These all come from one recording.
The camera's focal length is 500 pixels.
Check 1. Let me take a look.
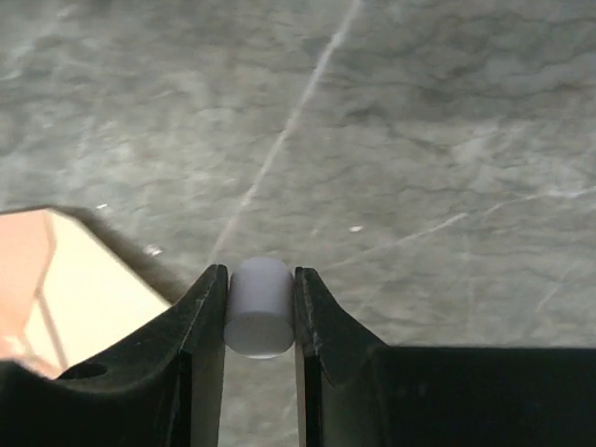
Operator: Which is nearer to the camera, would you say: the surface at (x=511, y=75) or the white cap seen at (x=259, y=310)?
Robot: The white cap seen at (x=259, y=310).
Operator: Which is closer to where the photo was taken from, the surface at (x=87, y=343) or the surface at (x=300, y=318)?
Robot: The surface at (x=300, y=318).
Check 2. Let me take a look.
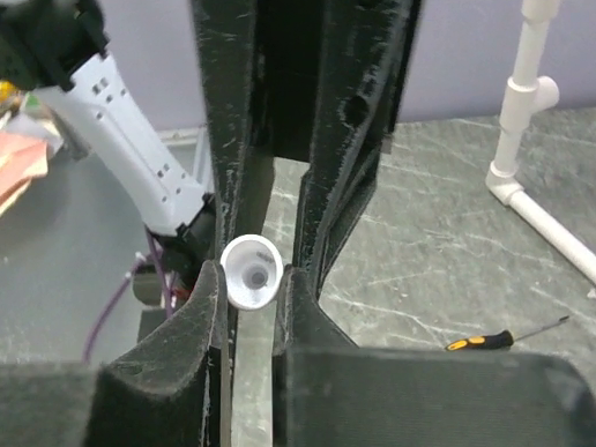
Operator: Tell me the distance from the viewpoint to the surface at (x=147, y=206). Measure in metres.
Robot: 0.523 m.
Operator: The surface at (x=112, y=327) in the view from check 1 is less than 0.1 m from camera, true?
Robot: No.
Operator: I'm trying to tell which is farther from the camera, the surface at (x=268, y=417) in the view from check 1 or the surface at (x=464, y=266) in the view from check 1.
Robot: The surface at (x=268, y=417) in the view from check 1.
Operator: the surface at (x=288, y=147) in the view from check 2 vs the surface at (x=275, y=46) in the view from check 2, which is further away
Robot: The surface at (x=288, y=147) in the view from check 2.
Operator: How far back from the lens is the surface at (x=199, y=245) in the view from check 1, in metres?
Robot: 0.238 m.
